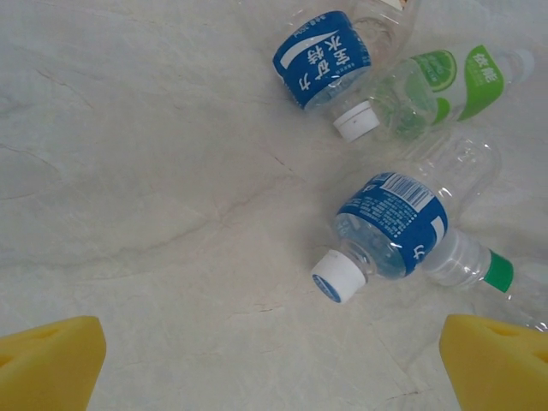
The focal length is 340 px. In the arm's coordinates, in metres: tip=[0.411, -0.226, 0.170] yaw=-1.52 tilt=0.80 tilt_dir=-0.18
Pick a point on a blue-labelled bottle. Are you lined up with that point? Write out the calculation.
Blue-labelled bottle: pixel (398, 217)
Going straight down, the gripper lands at: (219, 324)
Offset right in the image ≈ 0.100 m
Offset up in the image ≈ 0.062 m
Image right, in the arm's axes = (cos(yaw), sin(yaw)) = (cos(-1.52), sin(-1.52)) = (0.051, -0.999)
Image up, in the arm's axes = (-sin(yaw), cos(yaw)) = (0.999, 0.051)
Move = offset right × image right + offset up × image up = 0.100 × (0.051, -0.999) + 0.062 × (0.999, 0.051) = (0.067, -0.097) m
Goal = tip + move = (0.411, -0.226) + (0.067, -0.097) = (0.478, -0.323) m
Length of the move = √(0.067² + (-0.097)²) = 0.118 m
Lined up (within 0.02 m)? 0.118 ≥ 0.02, so no
